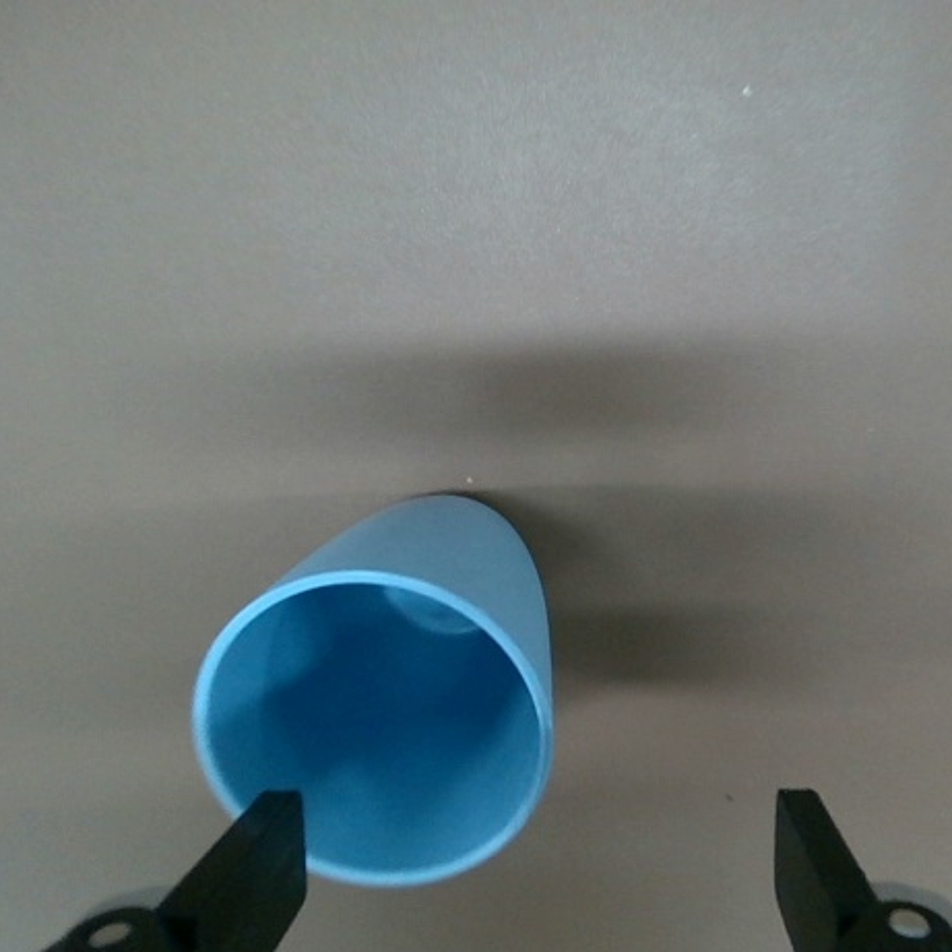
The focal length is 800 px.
### I need to line up with the empty blue cup seen at (376, 723). How far sideways in centimeters?
left by 5.4 cm

### In the approach direction, what's the distance between the fingertips and the empty blue cup seen at (376, 723) in centimeters?
7.1 cm

